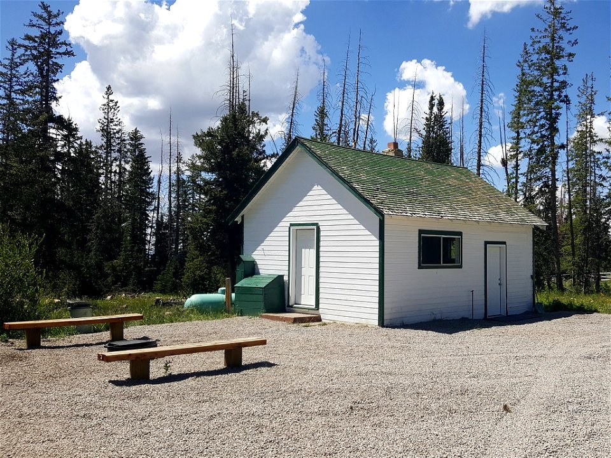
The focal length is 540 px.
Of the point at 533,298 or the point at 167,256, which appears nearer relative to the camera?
the point at 533,298

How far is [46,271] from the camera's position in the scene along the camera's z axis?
26922mm

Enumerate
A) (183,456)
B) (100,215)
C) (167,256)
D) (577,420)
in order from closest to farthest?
(183,456), (577,420), (100,215), (167,256)

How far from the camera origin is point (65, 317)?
13.7 meters

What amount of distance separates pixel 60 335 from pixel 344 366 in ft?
21.8

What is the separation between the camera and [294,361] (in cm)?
879

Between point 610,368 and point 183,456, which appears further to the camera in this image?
point 610,368

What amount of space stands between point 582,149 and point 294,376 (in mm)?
29478

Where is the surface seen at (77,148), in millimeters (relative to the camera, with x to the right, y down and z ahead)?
(-15193, -5376, 35750)

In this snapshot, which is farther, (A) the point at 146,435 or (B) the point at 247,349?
(B) the point at 247,349

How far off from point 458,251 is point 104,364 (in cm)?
1010

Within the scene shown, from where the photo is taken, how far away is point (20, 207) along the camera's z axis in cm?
2534

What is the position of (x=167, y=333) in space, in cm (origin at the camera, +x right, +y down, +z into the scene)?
(-303, 230, 1177)

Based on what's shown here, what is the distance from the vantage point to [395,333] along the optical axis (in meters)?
12.0

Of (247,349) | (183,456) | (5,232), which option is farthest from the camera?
(5,232)

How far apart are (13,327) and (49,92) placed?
29080 mm

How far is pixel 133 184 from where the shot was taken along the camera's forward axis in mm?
43906

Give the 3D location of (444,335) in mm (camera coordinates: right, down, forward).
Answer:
(3099, 2375, 11930)

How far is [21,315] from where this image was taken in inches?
458

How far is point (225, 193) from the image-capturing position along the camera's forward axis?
27078mm

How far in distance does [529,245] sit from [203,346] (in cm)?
1322

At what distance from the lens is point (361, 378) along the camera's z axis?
7641mm

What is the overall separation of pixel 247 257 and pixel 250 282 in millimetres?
1302
